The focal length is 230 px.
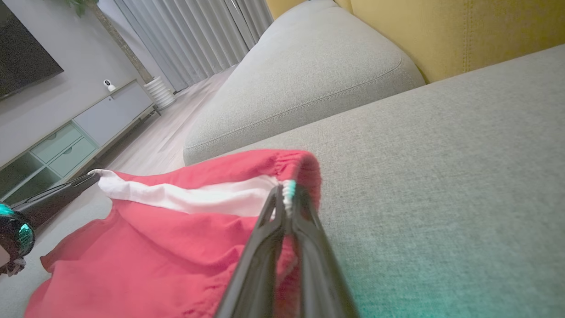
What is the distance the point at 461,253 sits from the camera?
0.316 feet

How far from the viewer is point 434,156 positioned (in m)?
0.15

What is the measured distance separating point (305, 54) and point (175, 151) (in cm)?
133.7

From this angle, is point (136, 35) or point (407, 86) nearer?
point (407, 86)

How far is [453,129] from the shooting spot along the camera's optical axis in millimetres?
162

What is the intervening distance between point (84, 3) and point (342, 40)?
339.5 centimetres

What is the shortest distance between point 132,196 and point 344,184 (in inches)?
7.89

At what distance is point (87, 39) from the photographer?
8.554ft

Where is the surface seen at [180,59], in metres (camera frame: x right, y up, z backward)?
(-1.570, 1.525, -3.594)

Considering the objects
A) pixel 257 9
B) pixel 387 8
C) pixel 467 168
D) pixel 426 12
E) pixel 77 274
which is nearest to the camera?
pixel 467 168

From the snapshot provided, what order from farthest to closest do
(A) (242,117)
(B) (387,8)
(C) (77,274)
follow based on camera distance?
(B) (387,8)
(A) (242,117)
(C) (77,274)

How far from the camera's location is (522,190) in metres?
0.11

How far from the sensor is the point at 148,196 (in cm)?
20.6

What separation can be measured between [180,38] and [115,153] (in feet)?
6.51

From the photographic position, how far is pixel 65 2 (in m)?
2.45

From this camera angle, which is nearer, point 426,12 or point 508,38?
point 508,38

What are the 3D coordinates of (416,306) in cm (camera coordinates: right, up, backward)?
(5.6, -6.2, -8.8)

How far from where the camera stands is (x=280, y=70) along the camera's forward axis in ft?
1.85

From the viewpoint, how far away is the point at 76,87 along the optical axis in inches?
92.86

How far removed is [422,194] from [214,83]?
327.9 cm

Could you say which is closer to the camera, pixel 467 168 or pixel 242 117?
pixel 467 168

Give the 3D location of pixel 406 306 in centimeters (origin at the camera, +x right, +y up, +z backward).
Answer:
(5.3, -6.3, -9.0)

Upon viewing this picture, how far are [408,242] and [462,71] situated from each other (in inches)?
14.30
